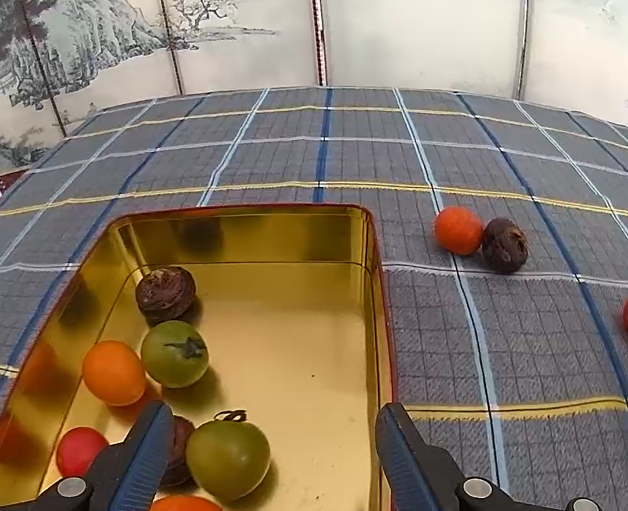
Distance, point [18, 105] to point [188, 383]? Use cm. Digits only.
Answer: 151.0
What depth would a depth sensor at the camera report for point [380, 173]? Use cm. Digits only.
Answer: 37.5
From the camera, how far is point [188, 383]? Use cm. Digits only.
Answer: 19.1
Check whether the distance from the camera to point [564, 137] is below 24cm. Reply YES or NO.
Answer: NO
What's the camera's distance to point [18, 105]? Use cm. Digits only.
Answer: 110.6
